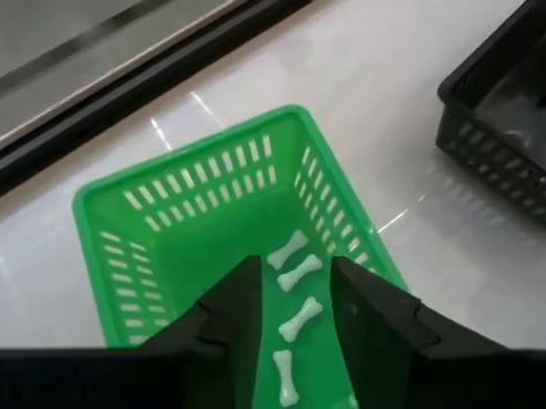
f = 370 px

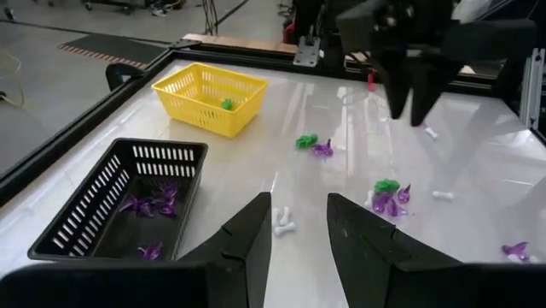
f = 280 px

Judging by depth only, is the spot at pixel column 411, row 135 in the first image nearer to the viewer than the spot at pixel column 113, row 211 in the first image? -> no
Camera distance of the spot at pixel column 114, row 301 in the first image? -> around 0.147 metres
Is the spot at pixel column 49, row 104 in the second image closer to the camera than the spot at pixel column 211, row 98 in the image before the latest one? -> no
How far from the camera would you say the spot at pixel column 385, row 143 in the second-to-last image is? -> around 0.227 metres
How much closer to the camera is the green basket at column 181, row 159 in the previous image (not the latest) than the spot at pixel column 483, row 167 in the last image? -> 0.235 metres
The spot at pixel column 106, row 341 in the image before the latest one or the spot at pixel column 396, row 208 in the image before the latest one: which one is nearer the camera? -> the spot at pixel column 106, row 341 in the image before the latest one
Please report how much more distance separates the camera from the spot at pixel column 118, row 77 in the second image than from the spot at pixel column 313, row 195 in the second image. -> around 0.186 metres
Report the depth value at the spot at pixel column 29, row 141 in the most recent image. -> around 1.699 metres
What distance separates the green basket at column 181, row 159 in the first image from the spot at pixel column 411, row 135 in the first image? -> around 0.143 metres
